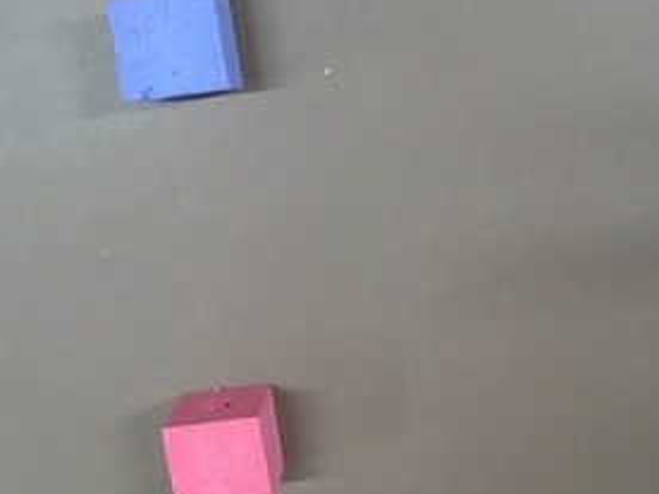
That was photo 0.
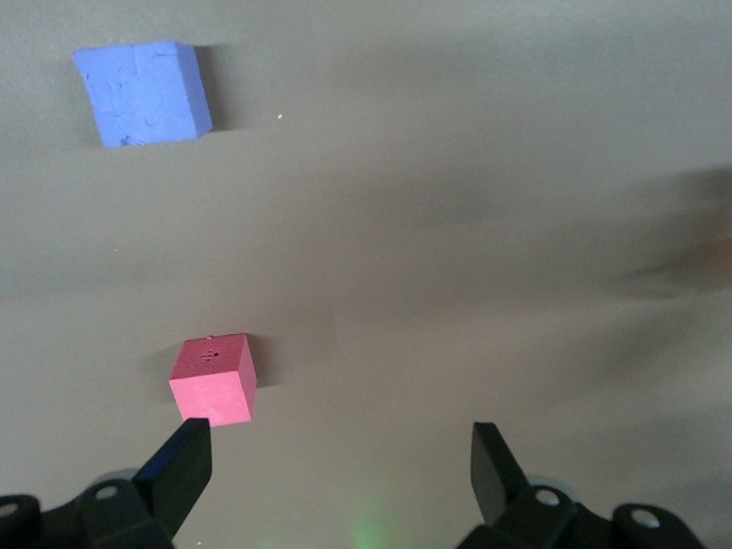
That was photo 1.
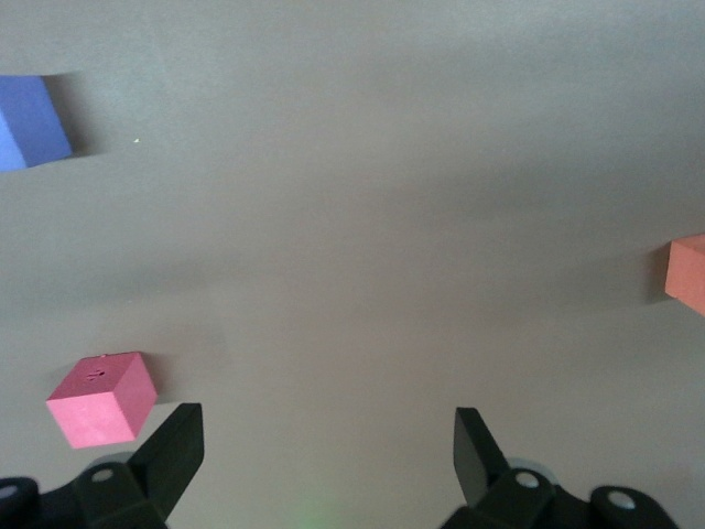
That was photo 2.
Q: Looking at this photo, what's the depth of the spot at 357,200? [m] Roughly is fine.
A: 0.37 metres from the camera.
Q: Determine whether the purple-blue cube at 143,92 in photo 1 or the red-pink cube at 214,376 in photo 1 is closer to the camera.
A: The nearer one is the purple-blue cube.
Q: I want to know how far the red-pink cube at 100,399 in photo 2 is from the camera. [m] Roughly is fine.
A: That's 0.37 metres.
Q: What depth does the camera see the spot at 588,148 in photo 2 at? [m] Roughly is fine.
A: It's about 0.37 metres away.
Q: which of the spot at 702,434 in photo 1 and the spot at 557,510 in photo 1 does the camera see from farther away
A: I'd go with the spot at 702,434 in photo 1.
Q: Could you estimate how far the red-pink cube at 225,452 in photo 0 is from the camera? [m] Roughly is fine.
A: The red-pink cube at 225,452 in photo 0 sits about 0.57 metres away.
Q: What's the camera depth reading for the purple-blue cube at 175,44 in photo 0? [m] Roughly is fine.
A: Its depth is about 0.52 metres.
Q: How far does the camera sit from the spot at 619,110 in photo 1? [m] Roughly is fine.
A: It's about 0.39 metres away.
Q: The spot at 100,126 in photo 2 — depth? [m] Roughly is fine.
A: I'd say 0.34 metres.
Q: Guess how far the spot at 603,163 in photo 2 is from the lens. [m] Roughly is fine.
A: The spot at 603,163 in photo 2 sits about 0.37 metres away.
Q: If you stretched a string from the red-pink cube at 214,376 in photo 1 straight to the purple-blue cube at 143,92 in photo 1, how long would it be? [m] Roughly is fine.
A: Best guess: 0.23 metres.
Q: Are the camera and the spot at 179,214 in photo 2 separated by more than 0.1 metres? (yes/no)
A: Yes
